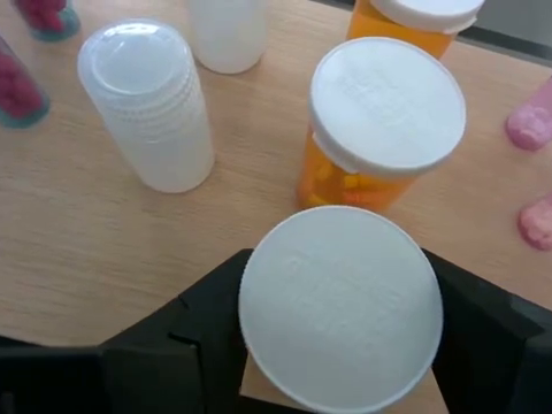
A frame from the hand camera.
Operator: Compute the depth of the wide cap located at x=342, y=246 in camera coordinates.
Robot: Approximately 8.7 centimeters.
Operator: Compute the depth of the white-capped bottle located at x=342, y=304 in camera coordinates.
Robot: Approximately 8.2 centimeters.
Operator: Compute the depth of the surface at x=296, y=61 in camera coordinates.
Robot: Approximately 18.8 centimeters.
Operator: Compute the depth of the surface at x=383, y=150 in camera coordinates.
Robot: Approximately 9.6 centimeters.
